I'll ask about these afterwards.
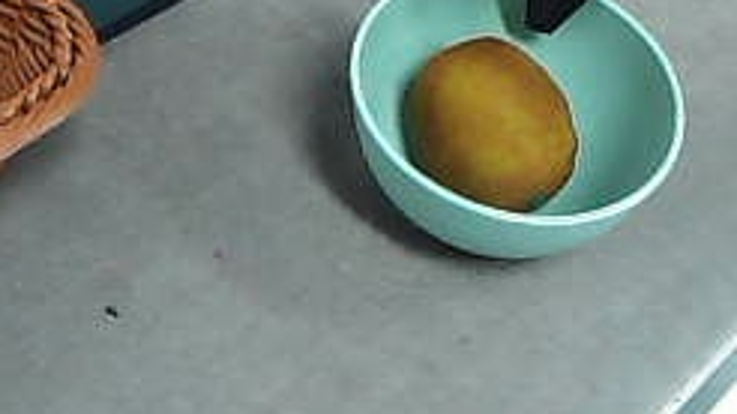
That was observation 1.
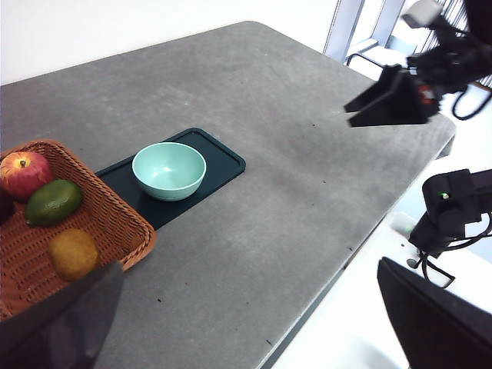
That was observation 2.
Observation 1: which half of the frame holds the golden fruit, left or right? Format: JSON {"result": "right"}
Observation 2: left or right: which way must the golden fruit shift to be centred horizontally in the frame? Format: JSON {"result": "right"}
